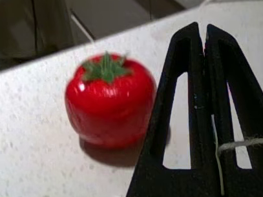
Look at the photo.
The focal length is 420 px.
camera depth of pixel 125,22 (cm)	91.8
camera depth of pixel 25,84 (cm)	43.9
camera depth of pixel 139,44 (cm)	46.8
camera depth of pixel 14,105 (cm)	41.6
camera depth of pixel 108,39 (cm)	48.3
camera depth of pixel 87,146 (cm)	36.7
